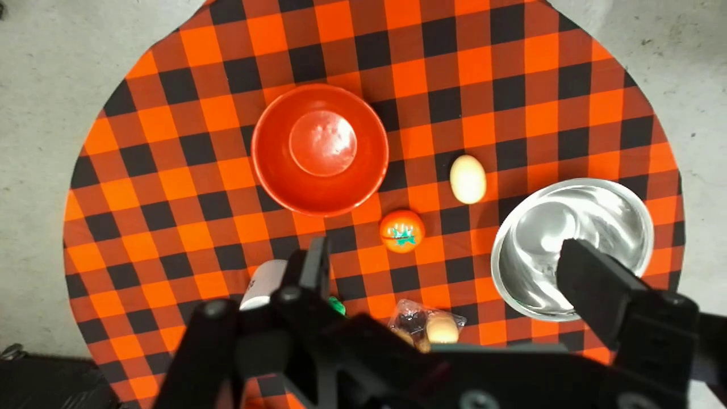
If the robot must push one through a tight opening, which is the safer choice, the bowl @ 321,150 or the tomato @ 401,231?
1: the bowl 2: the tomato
2
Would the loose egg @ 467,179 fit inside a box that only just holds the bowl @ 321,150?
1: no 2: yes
2
